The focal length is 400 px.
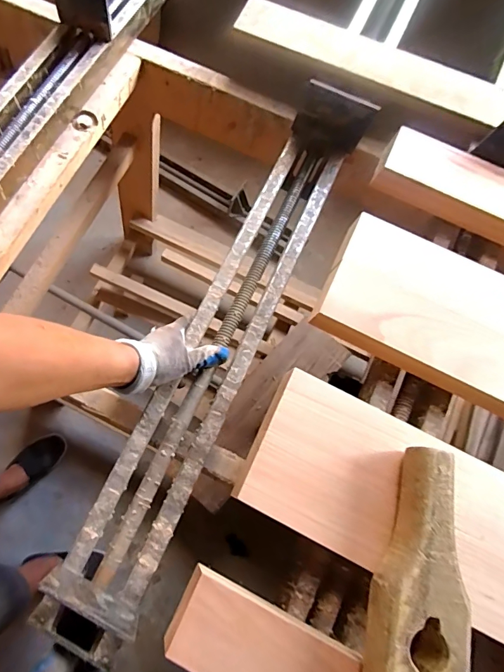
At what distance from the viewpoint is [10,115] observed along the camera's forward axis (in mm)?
630

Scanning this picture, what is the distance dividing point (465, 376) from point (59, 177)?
70.1 centimetres

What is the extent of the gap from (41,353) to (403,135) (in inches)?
25.34

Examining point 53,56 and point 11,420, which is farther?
point 11,420

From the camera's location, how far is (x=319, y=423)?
527 millimetres

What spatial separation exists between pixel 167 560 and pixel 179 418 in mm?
833

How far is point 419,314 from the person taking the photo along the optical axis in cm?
61.1

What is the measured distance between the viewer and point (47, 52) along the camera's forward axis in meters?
0.668

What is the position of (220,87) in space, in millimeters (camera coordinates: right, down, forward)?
(-74, -478, 781)

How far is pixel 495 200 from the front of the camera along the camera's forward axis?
0.701 m

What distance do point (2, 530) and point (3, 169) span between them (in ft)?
3.350

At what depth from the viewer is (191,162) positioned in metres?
1.645

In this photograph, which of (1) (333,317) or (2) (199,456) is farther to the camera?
(1) (333,317)

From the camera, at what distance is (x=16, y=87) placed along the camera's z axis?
0.631 meters

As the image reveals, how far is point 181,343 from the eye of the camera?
1.734 ft

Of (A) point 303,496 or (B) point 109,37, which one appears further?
(B) point 109,37

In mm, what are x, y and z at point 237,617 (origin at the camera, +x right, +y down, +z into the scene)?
(-23, 304, 433)

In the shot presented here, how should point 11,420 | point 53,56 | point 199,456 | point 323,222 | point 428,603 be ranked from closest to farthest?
point 428,603 → point 199,456 → point 53,56 → point 11,420 → point 323,222

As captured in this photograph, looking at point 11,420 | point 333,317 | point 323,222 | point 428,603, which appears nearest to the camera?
point 428,603

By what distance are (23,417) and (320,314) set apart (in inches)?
41.28

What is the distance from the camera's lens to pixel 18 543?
1021mm

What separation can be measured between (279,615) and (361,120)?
0.687 m

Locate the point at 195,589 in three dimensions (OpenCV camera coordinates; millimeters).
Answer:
(-69, 280, 433)
